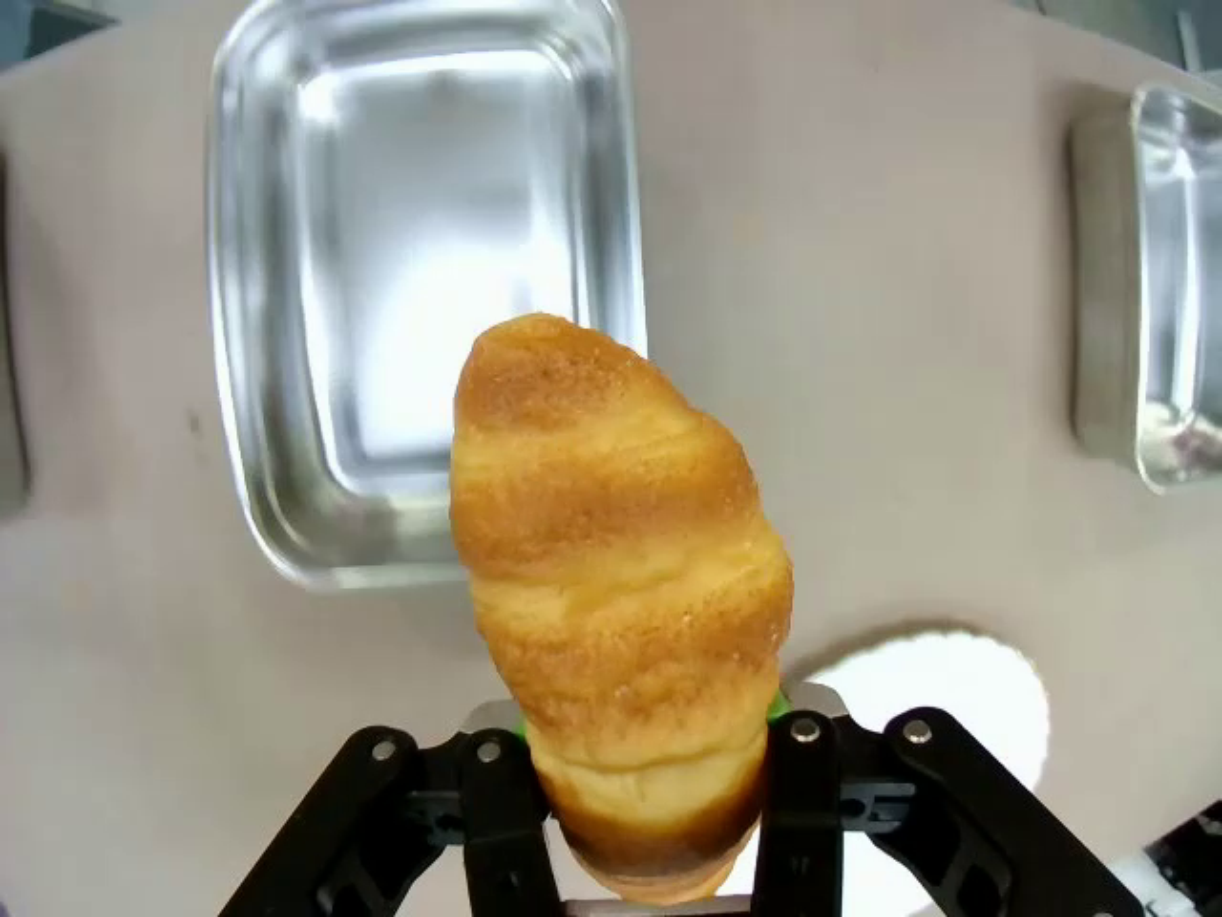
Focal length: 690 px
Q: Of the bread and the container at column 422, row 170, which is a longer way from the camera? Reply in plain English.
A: Looks like the container.
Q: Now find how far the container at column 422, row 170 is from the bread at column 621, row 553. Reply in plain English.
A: Looks like 18.7 centimeters.
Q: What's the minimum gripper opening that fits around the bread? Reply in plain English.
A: Looks like 4.7 centimeters.
